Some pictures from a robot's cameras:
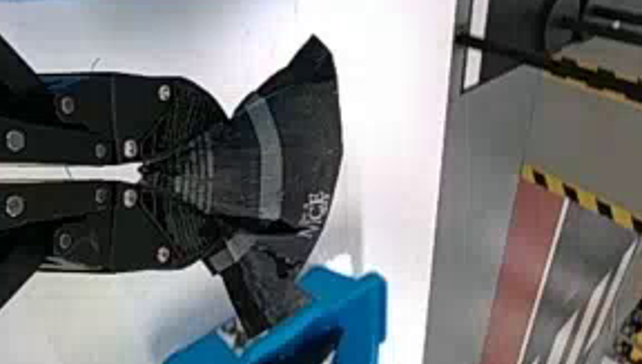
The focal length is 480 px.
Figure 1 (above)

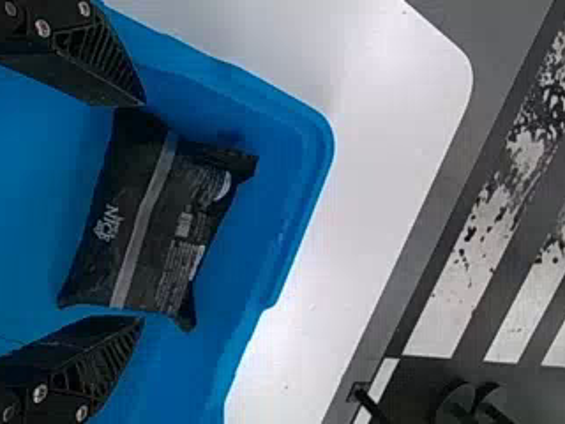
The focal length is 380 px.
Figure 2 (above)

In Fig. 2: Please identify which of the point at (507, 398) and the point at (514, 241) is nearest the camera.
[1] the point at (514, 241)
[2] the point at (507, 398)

1

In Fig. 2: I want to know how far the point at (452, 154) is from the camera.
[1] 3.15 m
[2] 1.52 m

2

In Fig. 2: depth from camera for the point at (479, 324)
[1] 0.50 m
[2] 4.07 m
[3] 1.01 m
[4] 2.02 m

4

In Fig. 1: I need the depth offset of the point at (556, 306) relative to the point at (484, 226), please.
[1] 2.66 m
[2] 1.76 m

2

